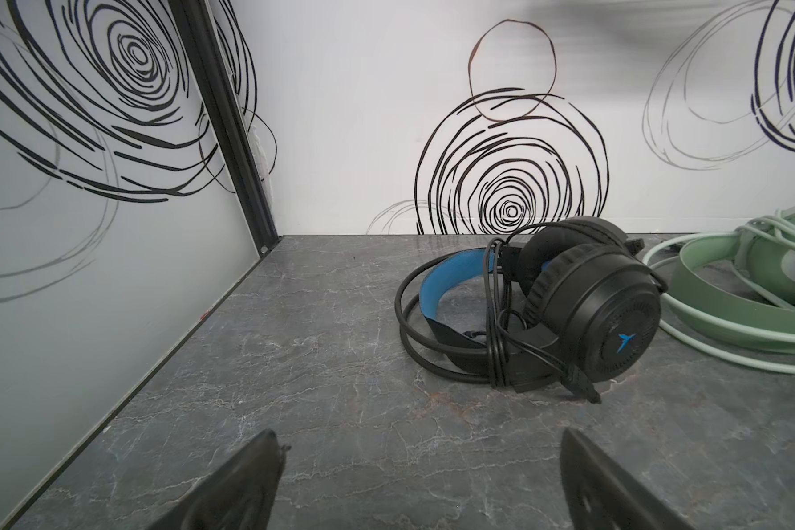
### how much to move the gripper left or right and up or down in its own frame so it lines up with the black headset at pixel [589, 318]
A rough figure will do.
116 mm to the right, 29 mm down.

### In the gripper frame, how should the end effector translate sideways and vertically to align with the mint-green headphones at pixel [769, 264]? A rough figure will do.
362 mm to the right, 42 mm down.

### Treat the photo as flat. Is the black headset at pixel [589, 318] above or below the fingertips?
Above.

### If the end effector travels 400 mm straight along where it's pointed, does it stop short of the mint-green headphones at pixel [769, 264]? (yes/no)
No.

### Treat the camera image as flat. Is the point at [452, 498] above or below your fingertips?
Below.

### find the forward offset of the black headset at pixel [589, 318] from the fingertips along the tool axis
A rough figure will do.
105 mm.

